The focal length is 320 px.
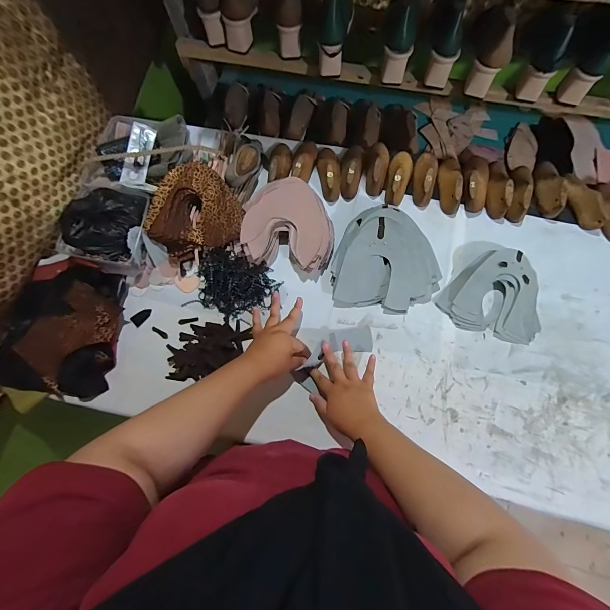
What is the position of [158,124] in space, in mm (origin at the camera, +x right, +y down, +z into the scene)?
(-342, -420, 752)

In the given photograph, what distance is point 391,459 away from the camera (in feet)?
1.535

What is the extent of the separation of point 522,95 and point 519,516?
1.362 metres

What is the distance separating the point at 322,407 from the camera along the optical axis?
58.1 centimetres

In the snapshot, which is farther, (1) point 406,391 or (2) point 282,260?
(2) point 282,260

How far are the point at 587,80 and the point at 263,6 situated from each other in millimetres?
724

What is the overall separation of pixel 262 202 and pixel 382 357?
401mm

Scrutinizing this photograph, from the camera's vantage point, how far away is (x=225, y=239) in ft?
2.142

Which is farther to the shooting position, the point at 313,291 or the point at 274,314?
the point at 313,291

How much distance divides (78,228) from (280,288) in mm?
405

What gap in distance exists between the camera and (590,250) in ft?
2.243

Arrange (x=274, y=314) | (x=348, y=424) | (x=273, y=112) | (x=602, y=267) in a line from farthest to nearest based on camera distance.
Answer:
(x=273, y=112)
(x=602, y=267)
(x=274, y=314)
(x=348, y=424)

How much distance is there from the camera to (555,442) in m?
0.583

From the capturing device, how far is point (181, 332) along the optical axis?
664 mm

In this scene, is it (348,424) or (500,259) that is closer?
(348,424)

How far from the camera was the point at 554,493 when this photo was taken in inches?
21.87

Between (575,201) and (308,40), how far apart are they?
0.680 metres

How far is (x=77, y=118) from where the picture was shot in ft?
2.322

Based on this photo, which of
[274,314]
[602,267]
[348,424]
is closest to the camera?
[348,424]

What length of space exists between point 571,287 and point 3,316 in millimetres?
1177

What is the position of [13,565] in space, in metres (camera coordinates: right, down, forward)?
(-0.182, 0.164, 0.206)

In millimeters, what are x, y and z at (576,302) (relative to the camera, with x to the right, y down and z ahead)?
(554, -6, 652)

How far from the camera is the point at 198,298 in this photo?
0.689 metres
